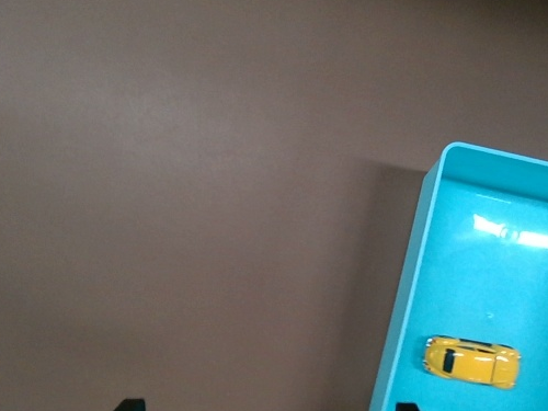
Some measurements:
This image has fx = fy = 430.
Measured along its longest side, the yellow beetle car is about 0.104 meters.
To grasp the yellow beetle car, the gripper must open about 0.046 meters.
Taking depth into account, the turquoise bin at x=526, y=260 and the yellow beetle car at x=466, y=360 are 0.138 meters apart.
